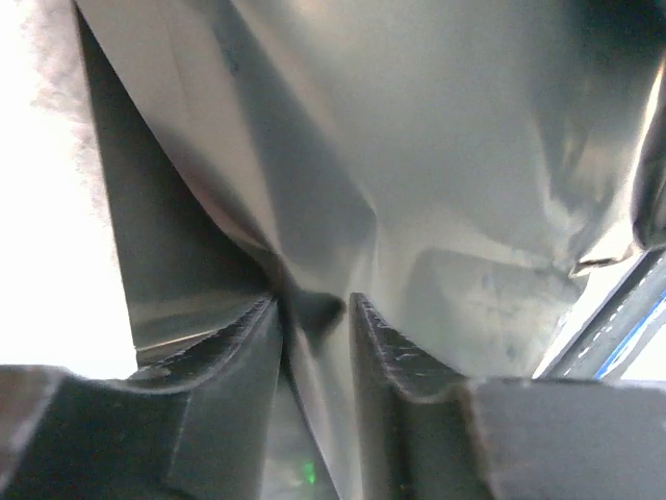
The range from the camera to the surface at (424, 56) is 0.149 meters.
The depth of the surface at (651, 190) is 0.235 meters.
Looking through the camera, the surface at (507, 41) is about 0.163 meters away.
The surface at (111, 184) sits 0.118 meters from the camera.
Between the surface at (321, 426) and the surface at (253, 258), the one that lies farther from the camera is the surface at (321, 426).
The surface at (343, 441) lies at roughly 0.186 meters from the camera.
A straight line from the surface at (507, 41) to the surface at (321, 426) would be 0.180 meters long.
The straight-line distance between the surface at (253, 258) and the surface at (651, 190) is 0.237 meters.
